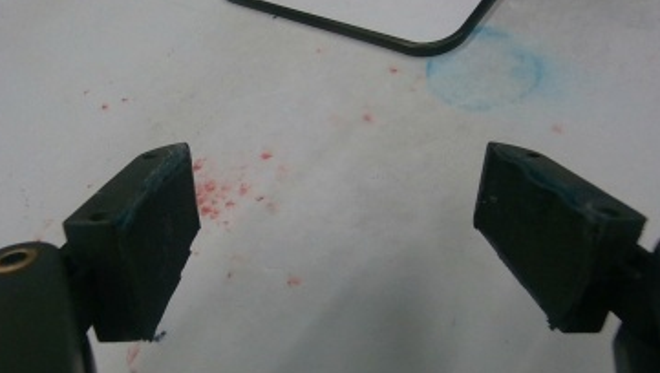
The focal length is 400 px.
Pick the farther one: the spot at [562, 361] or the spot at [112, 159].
the spot at [112, 159]
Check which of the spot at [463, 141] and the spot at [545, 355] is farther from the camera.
the spot at [463, 141]
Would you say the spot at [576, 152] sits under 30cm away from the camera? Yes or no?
yes
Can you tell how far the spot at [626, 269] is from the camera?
~7.5cm
